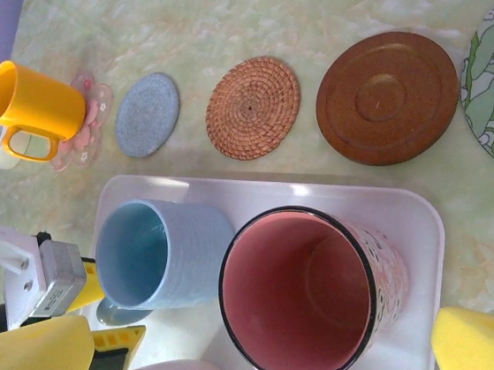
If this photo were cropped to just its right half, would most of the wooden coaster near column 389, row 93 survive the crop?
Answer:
Yes.
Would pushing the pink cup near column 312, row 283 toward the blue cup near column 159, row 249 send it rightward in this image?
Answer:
No.
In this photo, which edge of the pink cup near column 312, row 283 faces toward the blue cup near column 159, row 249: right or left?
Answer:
Left.
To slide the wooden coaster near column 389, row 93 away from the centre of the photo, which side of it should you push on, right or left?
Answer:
Left.
